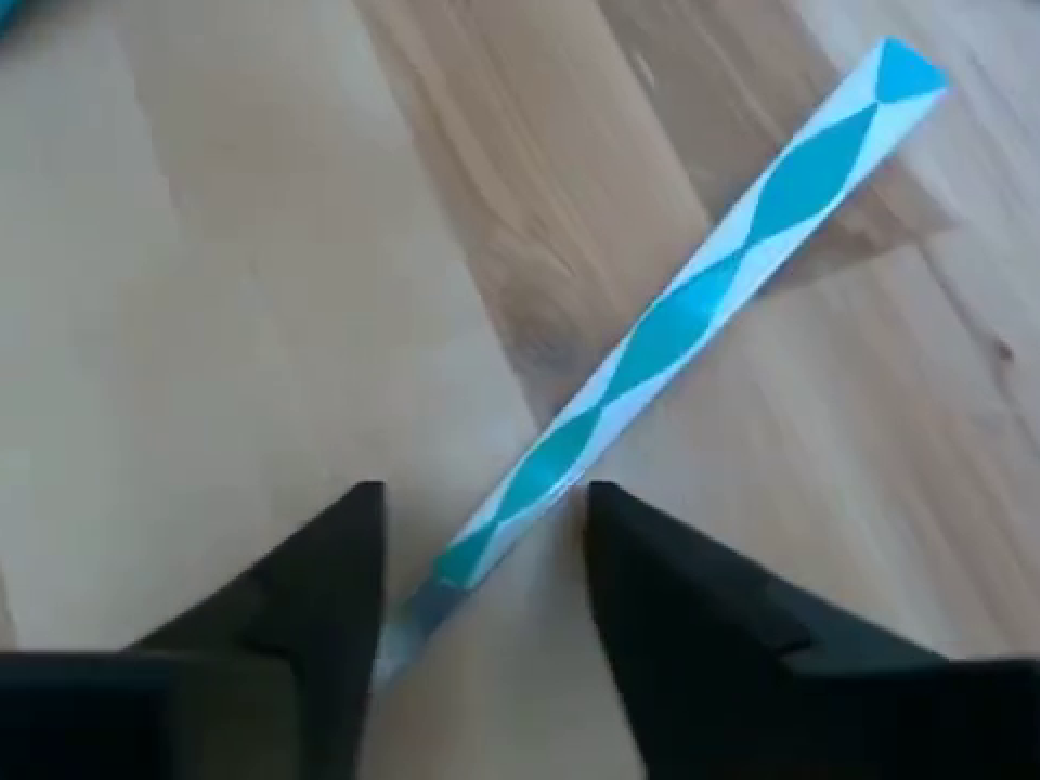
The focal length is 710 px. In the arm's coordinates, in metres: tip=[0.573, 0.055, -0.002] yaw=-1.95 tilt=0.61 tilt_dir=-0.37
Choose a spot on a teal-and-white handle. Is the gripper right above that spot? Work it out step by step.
Teal-and-white handle: at (867, 118)
Spot straight below the gripper: (493, 510)
Error right in the picture ≈ 0.060 m
Error up in the picture ≈ 0.062 m
Picture right, in the arm's axes = (cos(yaw), sin(yaw)) = (cos(-1.95), sin(-1.95)) = (-0.370, -0.929)
Picture up, in the arm's axes = (-sin(yaw), cos(yaw)) = (0.929, -0.370)
Move = error right × picture right + error up × picture up = 0.060 × (-0.370, -0.929) + 0.062 × (0.929, -0.370) = (0.035, -0.079) m
Goal = tip + move = (0.573, 0.055) + (0.035, -0.079) = (0.608, -0.024) m
Length of the move = √(0.035² + (-0.079)²) = 0.086 m
Lined up (within 0.02 m)? 0.086 ≥ 0.02, so no
